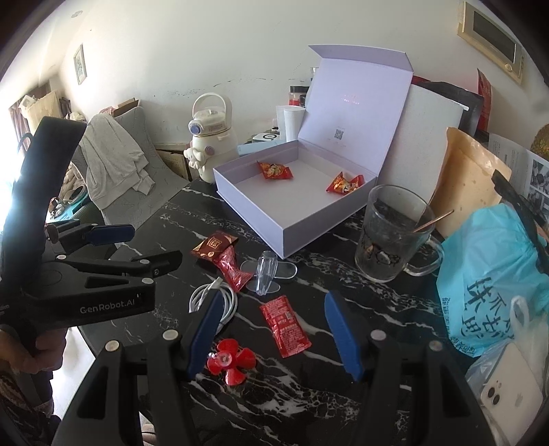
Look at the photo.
How far back from the lens is the surface at (x=341, y=216)?
A: 13 inches
B: 8 inches
A
Estimate depth: the surface at (x=143, y=337).
A: 9 inches
B: 3 inches
C: 5 inches
A
Could you tell me how far apart the surface at (x=428, y=232) and the surface at (x=113, y=114) really are?
A: 81 inches
B: 51 inches
C: 131 inches
D: 211 inches
B
Is the surface at (x=194, y=96) nearer to the point the photo was taken from than the surface at (x=428, y=232)?
A: No
B: Yes
A
How far off is the surface at (x=113, y=114) from whoever took this picture?
A: 56 inches
B: 28 inches
B
Find the distance between the surface at (x=143, y=337) and the surface at (x=341, y=216).
A: 4 inches
B: 14 inches
C: 27 inches
D: 7 inches
B
What's the depth of the surface at (x=295, y=264) in this frame?
A: 17 inches
B: 12 inches
C: 5 inches
D: 8 inches
B
Depth of the surface at (x=360, y=111) from the viewer?
A: 7 inches
B: 13 inches
B
